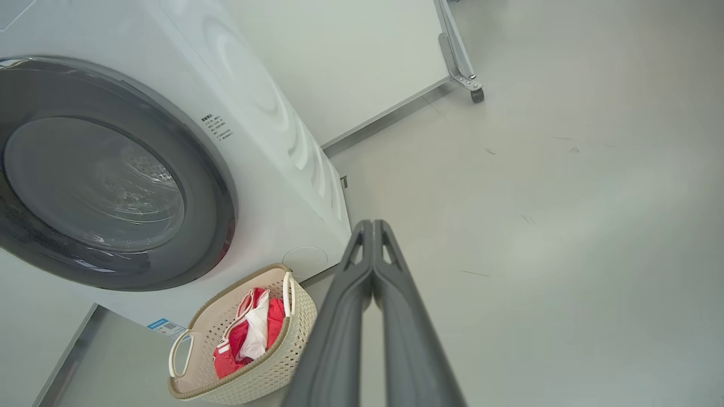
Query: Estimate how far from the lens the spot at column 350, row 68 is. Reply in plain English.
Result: The depth of the spot at column 350, row 68 is 38.9 in.
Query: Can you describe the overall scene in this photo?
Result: A front-loading washing machine stands on a pale, smooth floor with a basket of red and white fabric in front of it. A white panel and a metal frame on a caster wheel are farther back, and grey gripper fingers reach in from the bottom edge. The whole view is tilted.
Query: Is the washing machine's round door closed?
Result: Yes, it's closed.
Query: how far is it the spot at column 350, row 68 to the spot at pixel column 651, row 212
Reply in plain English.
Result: distance from the spot at column 350, row 68 to the spot at pixel column 651, row 212 is roughly 36.6 in
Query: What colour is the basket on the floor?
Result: The basket is beige.
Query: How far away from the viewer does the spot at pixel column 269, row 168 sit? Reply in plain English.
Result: The depth at the spot at pixel column 269, row 168 is 21.1 in.
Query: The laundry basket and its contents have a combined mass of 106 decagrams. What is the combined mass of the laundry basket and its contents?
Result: Their combined mass is 106 decagrams.
